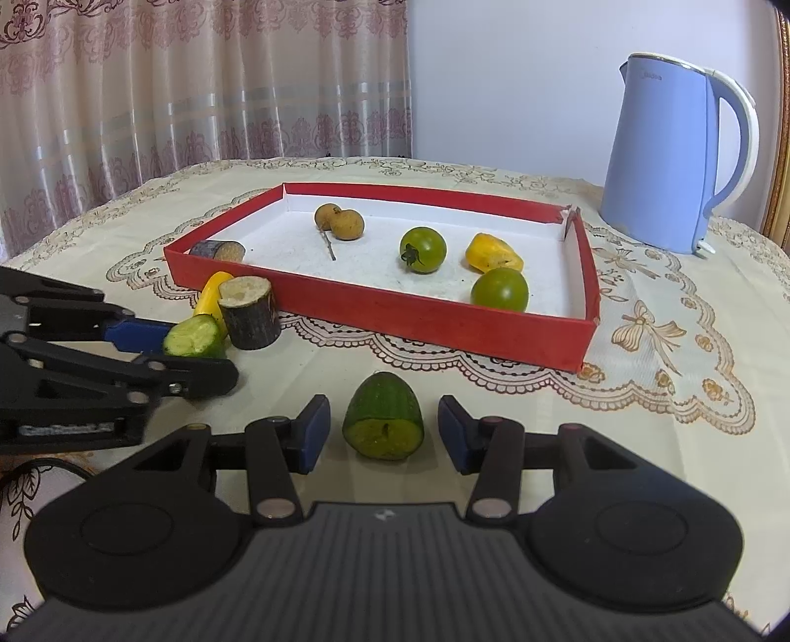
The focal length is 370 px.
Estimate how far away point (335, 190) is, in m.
0.380
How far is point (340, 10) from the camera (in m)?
0.937
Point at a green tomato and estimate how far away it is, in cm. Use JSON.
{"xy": [423, 248], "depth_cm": 25.7}
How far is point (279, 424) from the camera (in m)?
0.087
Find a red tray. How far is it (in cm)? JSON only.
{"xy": [366, 291], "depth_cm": 19.6}
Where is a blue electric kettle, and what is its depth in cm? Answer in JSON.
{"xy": [659, 199], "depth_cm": 31.7}
